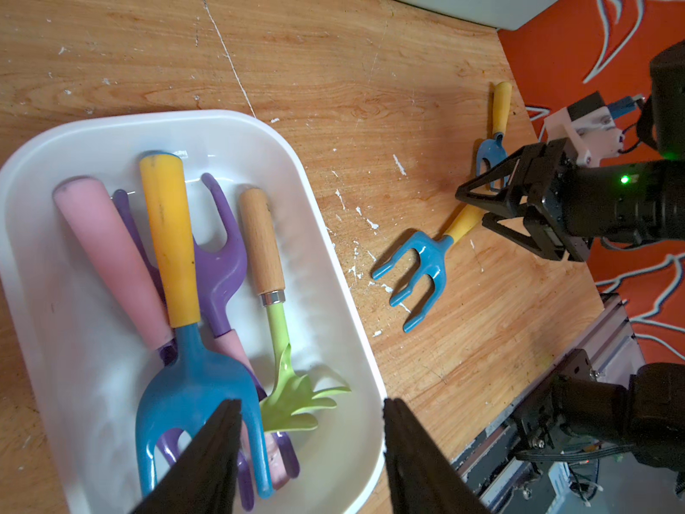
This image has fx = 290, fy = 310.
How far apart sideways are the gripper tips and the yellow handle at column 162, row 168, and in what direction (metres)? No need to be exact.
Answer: Left by 0.09 meters
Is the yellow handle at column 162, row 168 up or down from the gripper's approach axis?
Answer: Up
